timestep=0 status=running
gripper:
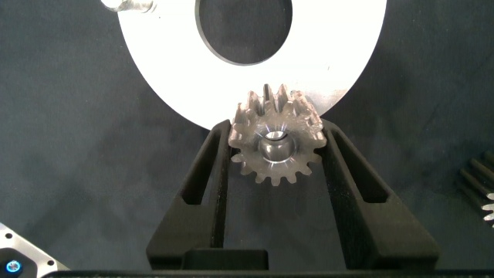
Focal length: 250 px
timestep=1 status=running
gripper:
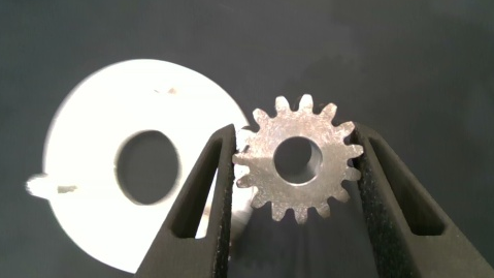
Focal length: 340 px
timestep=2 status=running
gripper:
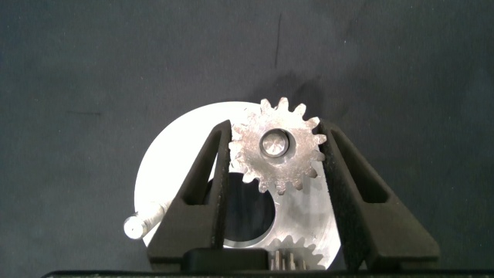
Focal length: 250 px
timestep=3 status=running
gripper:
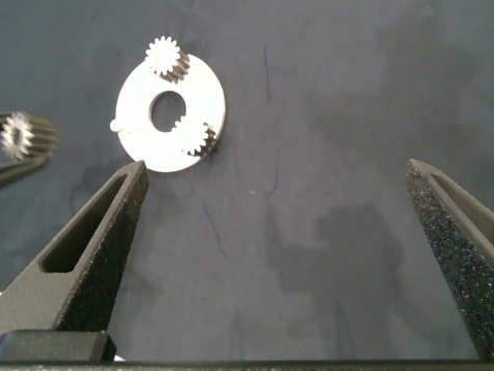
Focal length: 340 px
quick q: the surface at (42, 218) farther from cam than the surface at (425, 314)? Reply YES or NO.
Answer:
YES
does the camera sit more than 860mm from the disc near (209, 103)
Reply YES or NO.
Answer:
NO
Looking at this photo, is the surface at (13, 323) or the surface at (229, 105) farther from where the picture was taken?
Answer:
the surface at (229, 105)
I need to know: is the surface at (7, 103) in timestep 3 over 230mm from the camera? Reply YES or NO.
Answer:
YES
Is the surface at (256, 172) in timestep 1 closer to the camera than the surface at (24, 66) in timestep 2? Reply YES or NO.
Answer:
YES
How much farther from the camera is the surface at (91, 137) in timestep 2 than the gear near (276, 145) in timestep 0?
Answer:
63mm
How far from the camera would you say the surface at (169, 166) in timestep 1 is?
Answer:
approx. 220mm
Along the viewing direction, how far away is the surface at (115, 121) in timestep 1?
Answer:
approx. 220mm
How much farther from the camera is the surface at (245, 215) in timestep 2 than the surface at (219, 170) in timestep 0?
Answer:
75mm
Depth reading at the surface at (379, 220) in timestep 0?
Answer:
approx. 71mm
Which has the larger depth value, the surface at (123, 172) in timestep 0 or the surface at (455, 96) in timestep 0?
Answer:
the surface at (123, 172) in timestep 0
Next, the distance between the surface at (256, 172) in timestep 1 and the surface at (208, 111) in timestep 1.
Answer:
approx. 115mm
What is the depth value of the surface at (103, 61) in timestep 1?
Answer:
approx. 230mm
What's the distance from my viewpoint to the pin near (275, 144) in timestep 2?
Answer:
approx. 111mm
